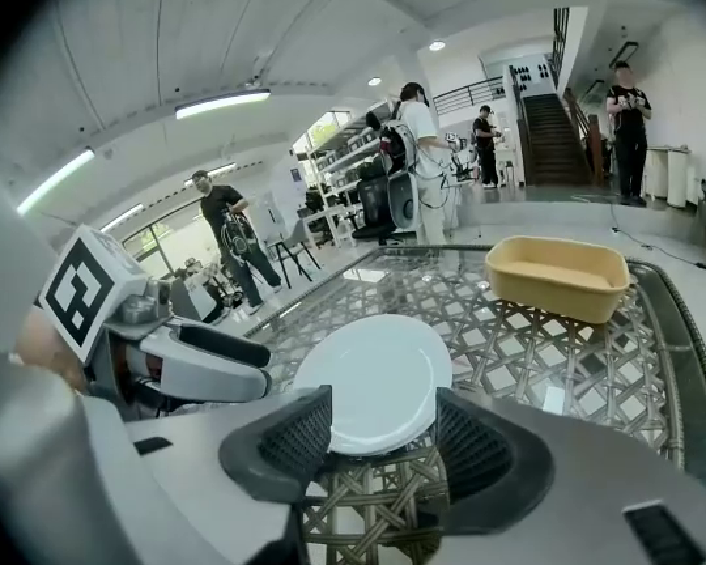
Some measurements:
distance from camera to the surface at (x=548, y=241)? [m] about 0.195 metres
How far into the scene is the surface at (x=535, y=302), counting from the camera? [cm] about 16.4 centimetres
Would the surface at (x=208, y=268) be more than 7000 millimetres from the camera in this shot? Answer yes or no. no
